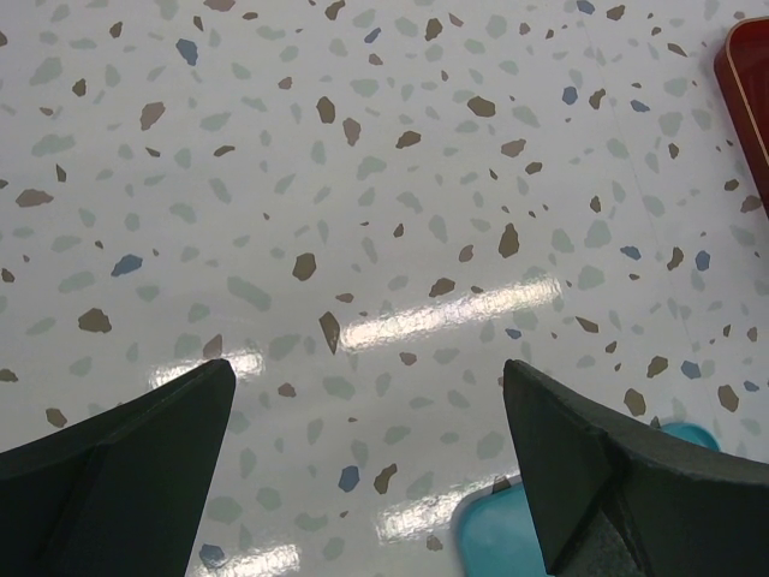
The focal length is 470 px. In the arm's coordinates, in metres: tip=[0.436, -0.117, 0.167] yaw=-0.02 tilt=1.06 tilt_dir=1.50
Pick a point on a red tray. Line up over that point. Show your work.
Red tray: at (740, 66)
Where the gripper would land: (353, 381)
Gap right in the picture ≈ 0.305 m
Gap up in the picture ≈ 0.248 m
Picture right, in the arm's axes = (cos(yaw), sin(yaw)) = (cos(-0.02), sin(-0.02)) = (1.000, -0.020)
Picture up, in the arm's axes = (-sin(yaw), cos(yaw)) = (0.020, 1.000)
Move = gap right × picture right + gap up × picture up = 0.305 × (1.000, -0.020) + 0.248 × (0.020, 1.000) = (0.310, 0.242) m
Goal = tip + move = (0.436, -0.117) + (0.310, 0.242) = (0.746, 0.125) m
Length of the move = √(0.310² + 0.242²) = 0.393 m
Lined up to begin with (within 0.02 m)? 0.393 ≥ 0.02, so no
